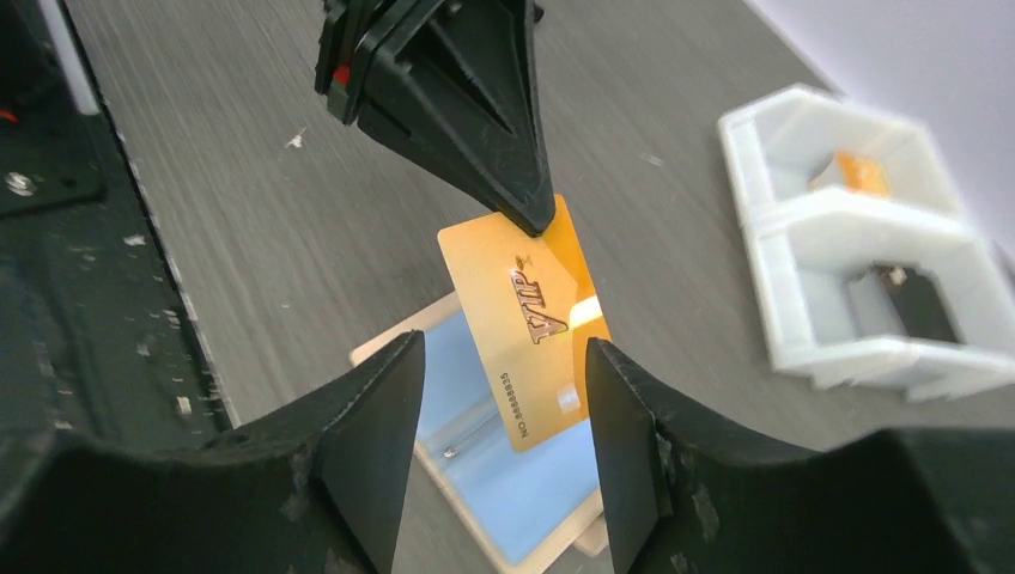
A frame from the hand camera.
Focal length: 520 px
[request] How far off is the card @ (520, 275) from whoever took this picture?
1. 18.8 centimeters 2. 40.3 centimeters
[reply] 1
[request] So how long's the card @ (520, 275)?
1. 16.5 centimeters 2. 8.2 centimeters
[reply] 2
